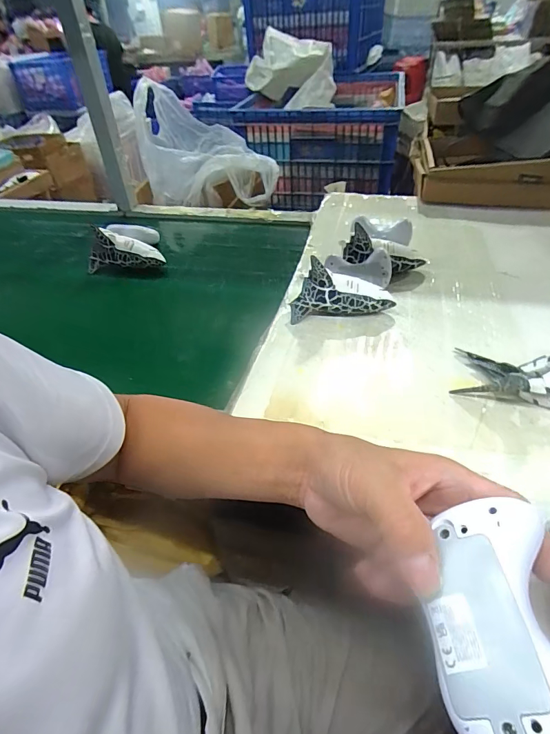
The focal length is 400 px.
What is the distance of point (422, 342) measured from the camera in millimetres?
606

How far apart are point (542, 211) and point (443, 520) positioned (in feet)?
3.033

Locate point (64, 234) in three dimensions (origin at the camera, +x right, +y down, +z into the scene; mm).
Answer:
(-539, -340, 1025)

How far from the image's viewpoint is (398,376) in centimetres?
55.8

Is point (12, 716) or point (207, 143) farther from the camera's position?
point (207, 143)

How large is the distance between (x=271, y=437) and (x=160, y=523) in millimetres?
778

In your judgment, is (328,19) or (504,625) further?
(328,19)

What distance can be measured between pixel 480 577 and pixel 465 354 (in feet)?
1.367

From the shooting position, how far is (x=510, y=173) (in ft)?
2.871

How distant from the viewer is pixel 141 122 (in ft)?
3.821

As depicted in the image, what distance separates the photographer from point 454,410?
0.499 m

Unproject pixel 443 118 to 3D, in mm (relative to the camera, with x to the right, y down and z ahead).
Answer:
(481, -709, 1142)

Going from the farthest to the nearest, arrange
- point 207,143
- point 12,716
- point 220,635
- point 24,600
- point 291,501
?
point 207,143 > point 220,635 > point 291,501 > point 24,600 > point 12,716

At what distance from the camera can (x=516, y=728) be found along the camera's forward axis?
16.2 cm

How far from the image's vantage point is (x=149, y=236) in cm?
87.7

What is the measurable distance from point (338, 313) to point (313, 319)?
42mm

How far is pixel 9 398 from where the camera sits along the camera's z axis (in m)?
0.254

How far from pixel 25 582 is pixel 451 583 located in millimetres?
214

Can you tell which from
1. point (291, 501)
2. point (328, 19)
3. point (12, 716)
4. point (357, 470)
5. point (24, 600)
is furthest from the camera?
point (328, 19)

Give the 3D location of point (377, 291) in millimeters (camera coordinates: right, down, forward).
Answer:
(162, -120, 635)

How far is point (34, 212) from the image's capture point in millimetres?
1132

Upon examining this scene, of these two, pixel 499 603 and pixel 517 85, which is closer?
pixel 499 603

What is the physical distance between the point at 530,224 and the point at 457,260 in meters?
0.236
